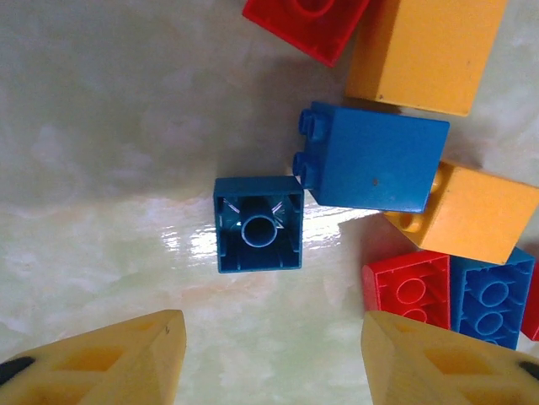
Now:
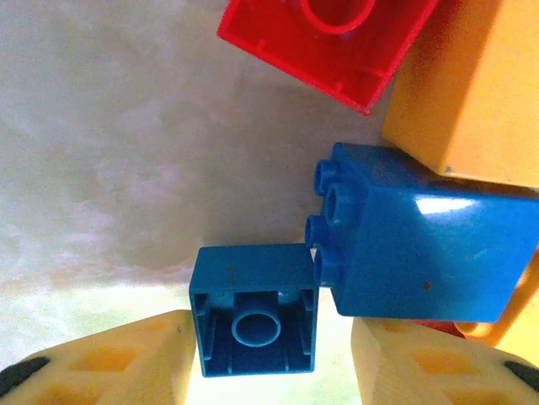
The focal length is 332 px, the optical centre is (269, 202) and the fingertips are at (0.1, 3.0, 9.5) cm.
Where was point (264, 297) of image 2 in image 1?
[265, 207]
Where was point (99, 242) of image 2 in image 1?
[137, 177]
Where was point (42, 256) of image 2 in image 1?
[91, 189]
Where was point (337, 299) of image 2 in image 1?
[316, 198]
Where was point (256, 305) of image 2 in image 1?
[259, 211]
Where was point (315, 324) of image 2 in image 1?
[301, 224]
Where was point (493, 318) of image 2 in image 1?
[419, 207]
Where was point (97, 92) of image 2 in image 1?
[147, 60]
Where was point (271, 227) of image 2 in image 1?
[268, 166]
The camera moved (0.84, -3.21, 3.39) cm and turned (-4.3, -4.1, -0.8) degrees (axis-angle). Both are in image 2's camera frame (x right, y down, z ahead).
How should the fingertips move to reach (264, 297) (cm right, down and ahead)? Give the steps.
Same point in image 1: (265, 207)
Lens distortion: small
Corrected for the turn = (265, 207) rotated by (4.3, 4.1, 0.8) degrees = (289, 182)
Shift in y = 182 - 297 = -115 px
Pixels from centre = 182 - 202 = -20 px
Depth = (focal length * move down - pixels from centre * move ahead) / shift = (332 * (-3.21) - (-20) * 3.39) / (-115) = (-1065.72 - (-67.8)) / (-115) = -997.92 / (-115) = 8.7 cm
Right of the camera = (x - centre x) * depth / focal length = (264 - 269) * 8.7 / 332 = -0.1 cm
Down from the camera = (y - centre y) * depth / focal length = (297 - 202) * 8.7 / 332 = 2.5 cm
From the fingertips = (right, down, depth) - fingertips = (-0.1, 2.5, 8.7) - (0.1, 3.0, 9.5) = (-0.2, -0.5, -0.8) cm
Is that point where the fingertips would close? yes
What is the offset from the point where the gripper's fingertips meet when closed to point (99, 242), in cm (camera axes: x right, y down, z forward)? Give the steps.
Same point in image 1: (137, 177)
Lens distortion: small
Corrected for the turn = (137, 177) rotated by (4.3, 4.1, 0.8) degrees = (163, 151)
Shift in y = 151 - 242 = -91 px
Pixels from centre = 151 - 202 = -51 px
Depth = (focal length * move down - pixels from centre * move ahead) / shift = (332 * (-3.21) - (-51) * 3.39) / (-91) = (-1065.72 - (-172.89)) / (-91) = -892.83 / (-91) = 9.8 cm
Right of the camera = (x - centre x) * depth / focal length = (99 - 269) * 9.8 / 332 = -5.0 cm
Down from the camera = (y - centre y) * depth / focal length = (242 - 202) * 9.8 / 332 = 1.2 cm
From the fingertips = (right, down, depth) - fingertips = (-5.0, 1.2, 9.8) - (0.1, 3.0, 9.5) = (-5.1, -1.8, 0.3) cm
Is that point where the fingertips would close? no
